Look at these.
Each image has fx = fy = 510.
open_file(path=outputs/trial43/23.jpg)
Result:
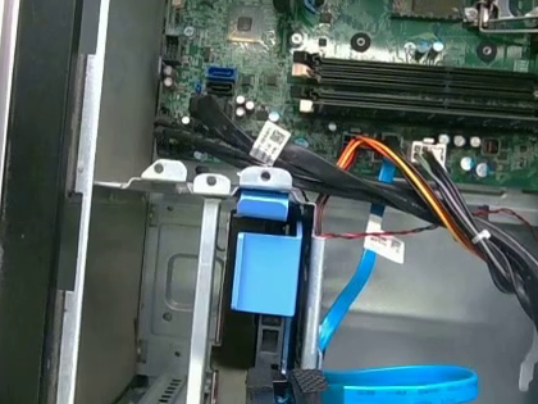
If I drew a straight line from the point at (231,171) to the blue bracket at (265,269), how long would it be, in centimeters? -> 14.6 centimeters
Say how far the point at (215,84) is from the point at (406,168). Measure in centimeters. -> 12.3 centimeters
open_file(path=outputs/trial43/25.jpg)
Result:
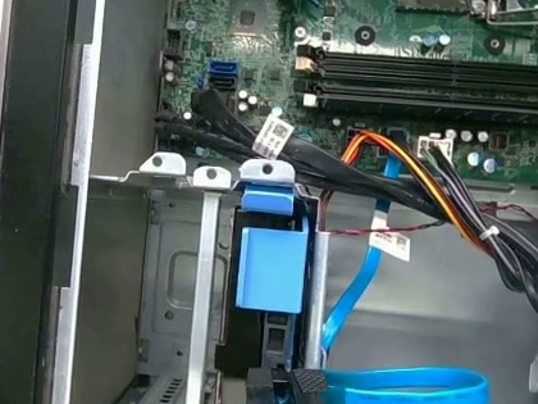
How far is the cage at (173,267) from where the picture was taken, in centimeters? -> 32.1 centimeters
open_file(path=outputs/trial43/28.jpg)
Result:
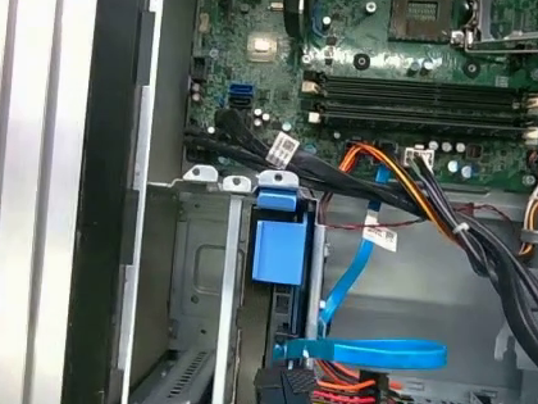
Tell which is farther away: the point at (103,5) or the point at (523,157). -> the point at (523,157)
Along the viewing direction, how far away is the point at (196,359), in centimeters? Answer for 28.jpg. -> 34.6 centimeters
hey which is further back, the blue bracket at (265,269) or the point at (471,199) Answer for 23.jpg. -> the point at (471,199)
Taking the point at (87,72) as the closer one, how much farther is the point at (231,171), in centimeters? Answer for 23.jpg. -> 14.7 centimeters
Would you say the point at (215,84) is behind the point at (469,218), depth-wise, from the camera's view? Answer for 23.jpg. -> yes
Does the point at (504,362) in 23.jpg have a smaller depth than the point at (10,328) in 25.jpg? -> no
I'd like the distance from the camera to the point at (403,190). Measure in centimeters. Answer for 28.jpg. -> 31.1 centimeters
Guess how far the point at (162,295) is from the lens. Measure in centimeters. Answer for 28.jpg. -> 34.8 centimeters
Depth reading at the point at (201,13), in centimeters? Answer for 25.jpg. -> 30.5 centimeters
